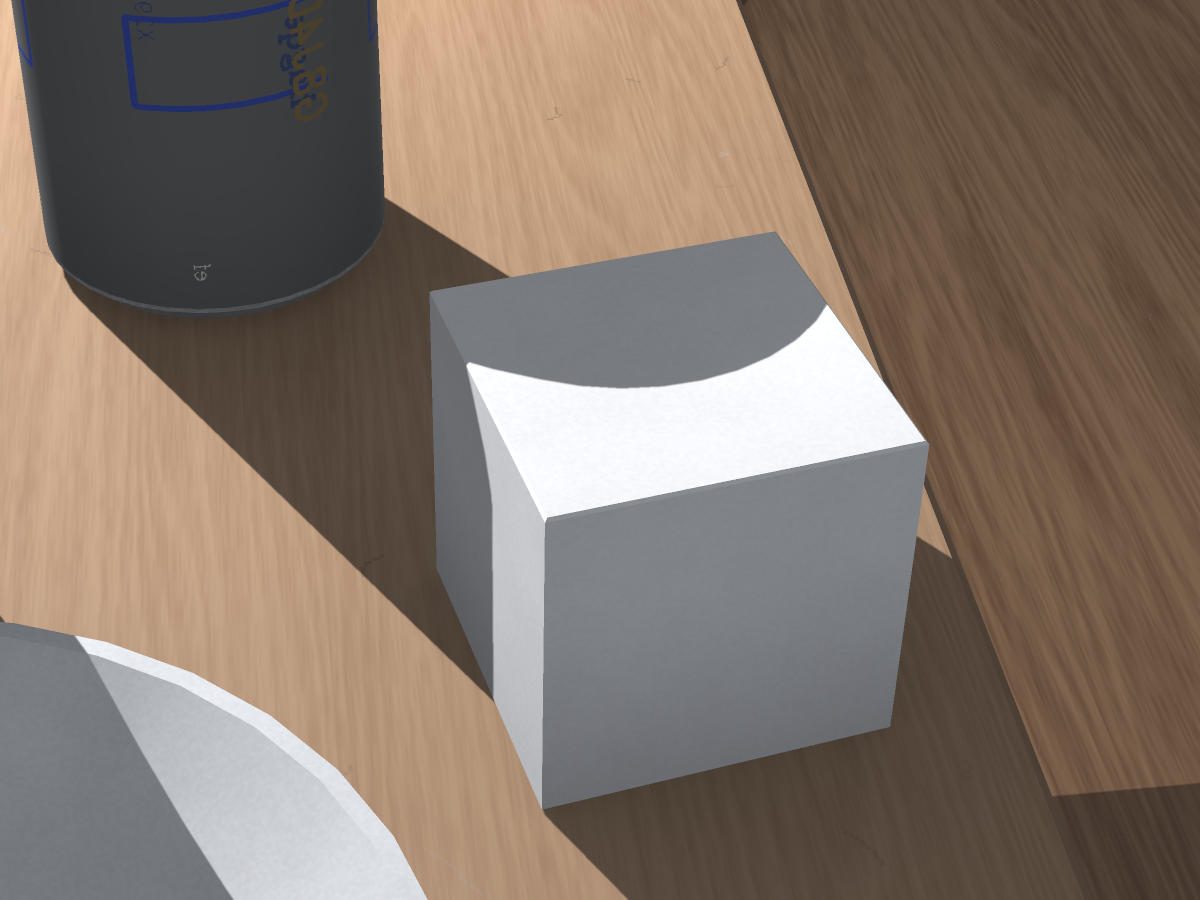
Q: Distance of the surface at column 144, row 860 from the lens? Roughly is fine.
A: I'd estimate 33 centimetres.
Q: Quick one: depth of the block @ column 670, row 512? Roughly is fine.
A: Depth: 32 centimetres.
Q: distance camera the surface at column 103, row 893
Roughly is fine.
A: 33 centimetres, roughly.
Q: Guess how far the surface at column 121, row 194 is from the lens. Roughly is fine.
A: Close to 43 centimetres.
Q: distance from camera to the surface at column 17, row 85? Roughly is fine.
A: Depth: 51 centimetres.
